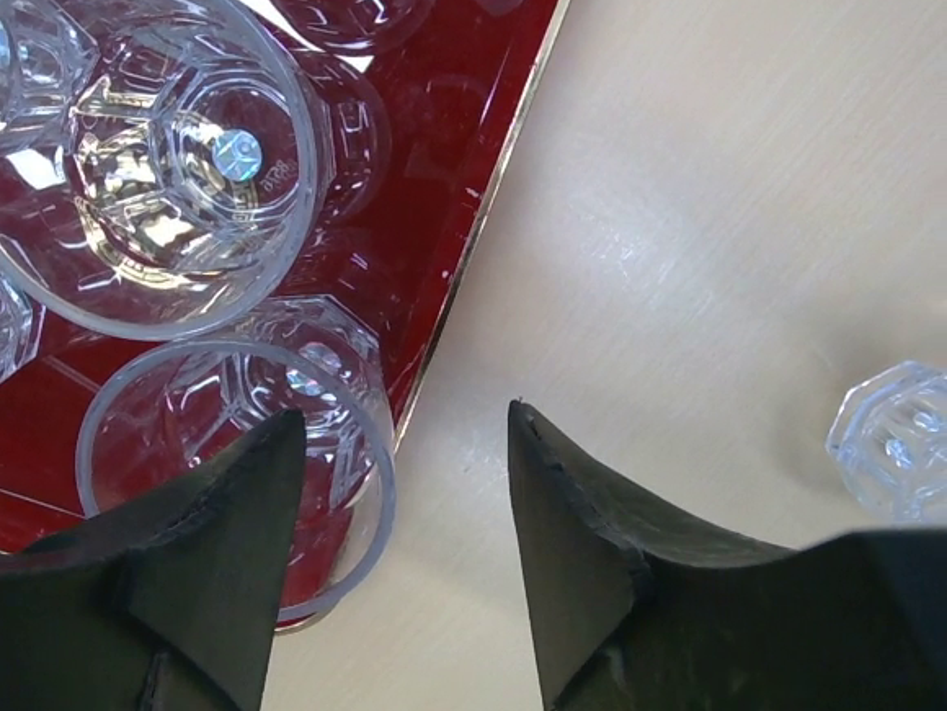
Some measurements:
The Euclidean distance from the gripper fingertips to the dark red tray @ (454, 87) is 8.8 centimeters.
